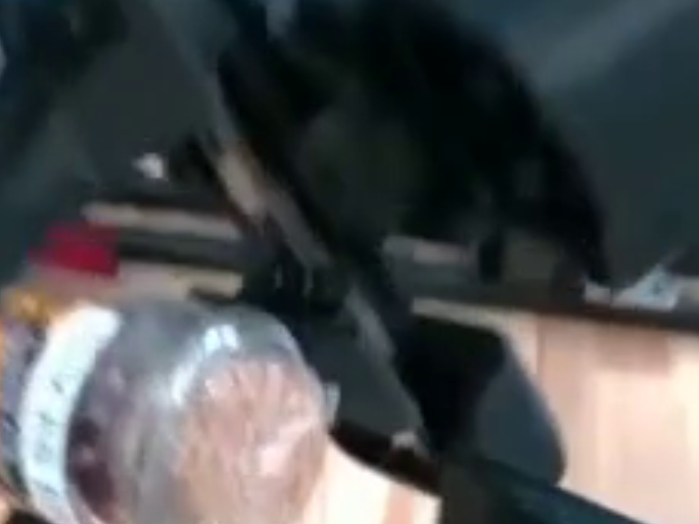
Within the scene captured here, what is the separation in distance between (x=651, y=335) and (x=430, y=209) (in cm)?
47.8

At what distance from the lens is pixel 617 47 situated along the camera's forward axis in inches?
5.77

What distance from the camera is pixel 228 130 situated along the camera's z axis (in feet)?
0.620

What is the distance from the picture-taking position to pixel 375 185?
18.9 centimetres

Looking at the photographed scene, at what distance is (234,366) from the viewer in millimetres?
143

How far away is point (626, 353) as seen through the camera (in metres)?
0.627

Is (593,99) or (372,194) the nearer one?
(593,99)

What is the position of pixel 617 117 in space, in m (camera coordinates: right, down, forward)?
(0.035, -0.019, 0.150)

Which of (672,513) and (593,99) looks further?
(672,513)

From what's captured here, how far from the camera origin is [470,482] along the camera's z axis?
0.344ft

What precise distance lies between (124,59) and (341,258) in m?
0.066

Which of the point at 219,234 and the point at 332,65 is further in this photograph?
the point at 219,234

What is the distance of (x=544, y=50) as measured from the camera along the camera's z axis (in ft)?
0.490

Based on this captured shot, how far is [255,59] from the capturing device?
0.179m

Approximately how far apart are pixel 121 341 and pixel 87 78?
0.143 ft

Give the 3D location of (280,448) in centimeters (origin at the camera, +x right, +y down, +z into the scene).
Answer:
(-1.0, 2.7, 14.6)

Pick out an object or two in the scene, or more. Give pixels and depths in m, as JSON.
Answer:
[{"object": "jar", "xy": [136, 424], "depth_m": 0.133}]

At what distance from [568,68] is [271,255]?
7.8cm
